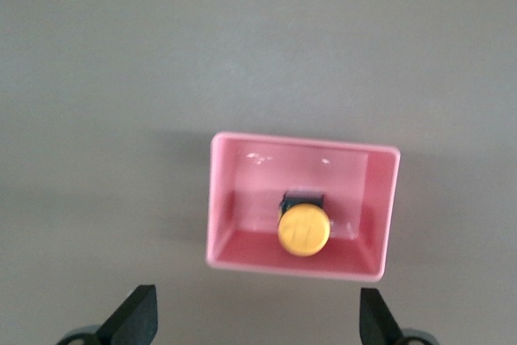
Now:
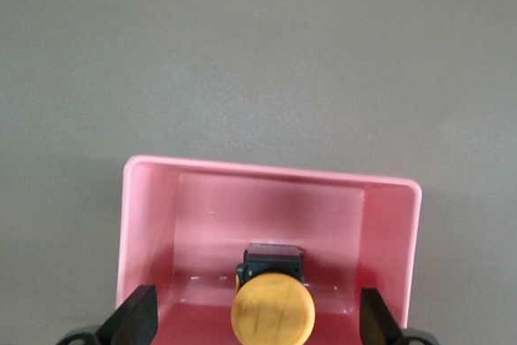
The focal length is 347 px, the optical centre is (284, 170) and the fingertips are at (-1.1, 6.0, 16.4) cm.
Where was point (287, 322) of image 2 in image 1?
[312, 233]
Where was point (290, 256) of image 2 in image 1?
[314, 198]
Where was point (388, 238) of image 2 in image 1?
[380, 186]
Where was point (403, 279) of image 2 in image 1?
[386, 214]
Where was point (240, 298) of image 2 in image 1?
[284, 219]
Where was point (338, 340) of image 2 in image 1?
[346, 253]
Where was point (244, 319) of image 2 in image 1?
[286, 232]
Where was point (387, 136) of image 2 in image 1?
[386, 113]
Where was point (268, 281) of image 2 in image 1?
[301, 209]
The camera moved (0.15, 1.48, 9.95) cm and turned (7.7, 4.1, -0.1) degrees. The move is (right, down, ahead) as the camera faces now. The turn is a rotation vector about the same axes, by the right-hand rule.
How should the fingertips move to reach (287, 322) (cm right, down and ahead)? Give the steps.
Same point in image 1: (312, 233)
Lens distortion: small
Corrected for the turn = (312, 233) rotated by (-7.7, -4.1, 0.1) degrees = (287, 282)
Shift in y = 282 − 322 = -40 px
Pixels from centre = 282 − 170 = 112 px
Depth = (focal length × move down − pixels from centre × move ahead) ÷ shift = (347 × 1.48 − 112 × 9.95) ÷ (-40) = (513.56 − 1114.4) ÷ (-40) = -600.84 ÷ (-40) = 15.0 cm
Right of the camera = (x − centre x) × depth ÷ focal length = (287 − 284) × 15.0 ÷ 347 = 0.1 cm
Down from the camera = (y − centre y) × depth ÷ focal length = (322 − 170) × 15.0 ÷ 347 = 6.6 cm
From the fingertips = (right, down, depth) − fingertips = (0.1, 6.6, 15.0) − (-1.1, 6.0, 16.4) = (1.2, 0.6, -1.4) cm
Between the fingers? yes
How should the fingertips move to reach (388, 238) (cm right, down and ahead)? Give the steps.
Same point in image 1: (380, 186)
Lens distortion: small
Corrected for the turn = (380, 186) rotated by (-7.7, -4.1, 0.1) degrees = (355, 233)
Shift in x = 355 − 388 = -33 px
Pixels from centre = 355 − 284 = 71 px
Depth = (focal length × move right − pixels from centre × move ahead) ÷ shift = (347 × 0.15 − 71 × 9.95) ÷ (-33) = (52.05 − 706.45) ÷ (-33) = -654.4 ÷ (-33) = 19.8 cm
Right of the camera = (x − centre x) × depth ÷ focal length = (388 − 284) × 19.8 ÷ 347 = 5.9 cm
Down from the camera = (y − centre y) × depth ÷ focal length = (238 − 170) × 19.8 ÷ 347 = 3.9 cm
From the fingertips = (right, down, depth) − fingertips = (5.9, 3.9, 19.8) − (-1.1, 6.0, 16.4) = (7.0, -2.1, 3.4) cm
Between the fingers? no
